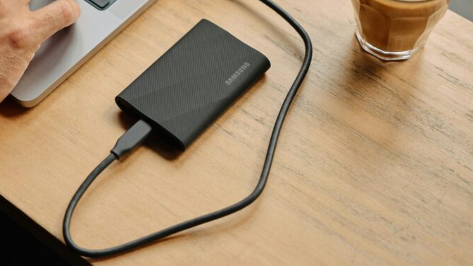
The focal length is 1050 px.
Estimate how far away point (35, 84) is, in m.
0.700
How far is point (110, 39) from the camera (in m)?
0.736
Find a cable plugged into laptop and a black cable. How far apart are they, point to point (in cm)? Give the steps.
Cable plugged into laptop: at (193, 100), depth ≈ 69.2 cm
Black cable: at (146, 129), depth ≈ 68.2 cm
Difference across the image ≈ 3.6 cm
Depth difference = 69.2 - 68.2 = 1.0 cm
Distance = √(difference across the image² + depth difference²) = √(3.6² + 1.0²) = 3.7 cm
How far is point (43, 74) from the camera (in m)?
0.705
